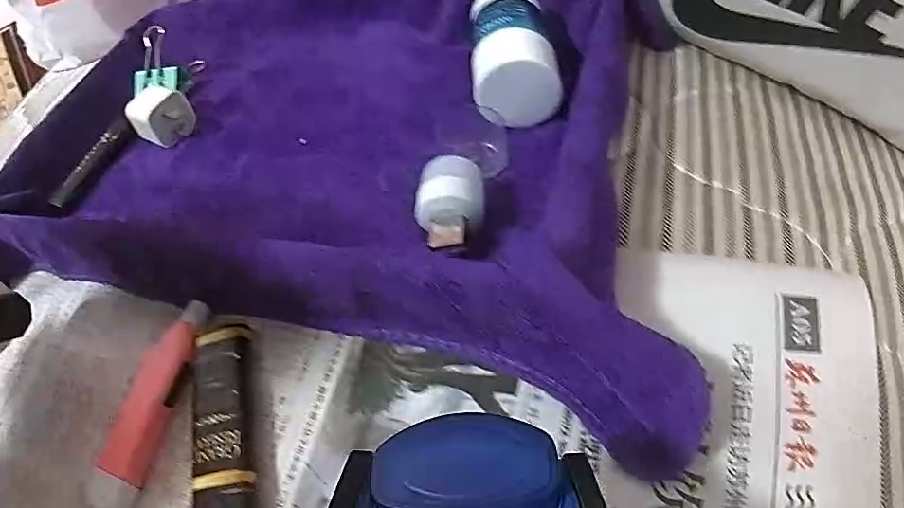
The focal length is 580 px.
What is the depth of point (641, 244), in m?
0.202
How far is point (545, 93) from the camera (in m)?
0.224
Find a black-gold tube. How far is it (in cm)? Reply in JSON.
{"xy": [226, 345], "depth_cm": 19.5}
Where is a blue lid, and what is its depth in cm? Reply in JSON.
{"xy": [463, 478], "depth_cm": 10.6}
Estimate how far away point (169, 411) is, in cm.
19.1
